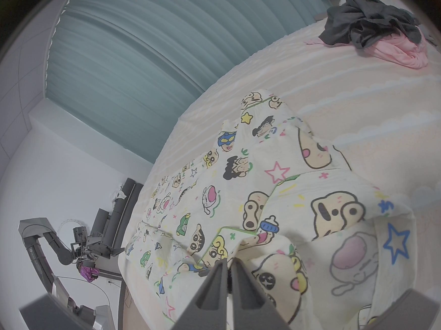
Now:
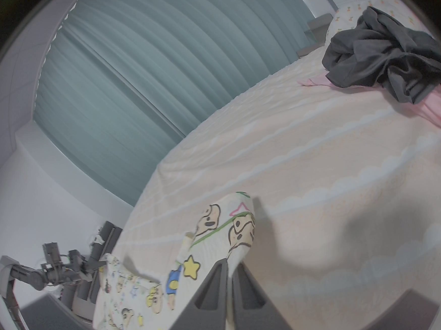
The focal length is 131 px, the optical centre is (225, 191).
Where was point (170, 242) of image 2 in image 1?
[208, 140]
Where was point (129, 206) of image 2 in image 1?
[149, 163]
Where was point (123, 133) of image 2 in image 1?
[142, 93]
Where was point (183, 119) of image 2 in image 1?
[202, 75]
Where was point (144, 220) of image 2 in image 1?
[177, 149]
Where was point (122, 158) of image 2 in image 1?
[142, 117]
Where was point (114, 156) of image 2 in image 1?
[133, 116]
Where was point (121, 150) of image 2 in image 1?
[140, 109]
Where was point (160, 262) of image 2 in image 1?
[200, 154]
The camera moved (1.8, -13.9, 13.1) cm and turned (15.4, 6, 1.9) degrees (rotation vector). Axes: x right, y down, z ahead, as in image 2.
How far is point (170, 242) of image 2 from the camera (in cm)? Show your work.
Match in image 1: (208, 140)
Lens distortion: too large to triangulate
Depth by eye ≈ 22.9 cm
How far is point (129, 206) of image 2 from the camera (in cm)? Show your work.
Match in image 1: (149, 163)
Lens distortion: too large to triangulate
Depth by eye ≈ 188.6 cm
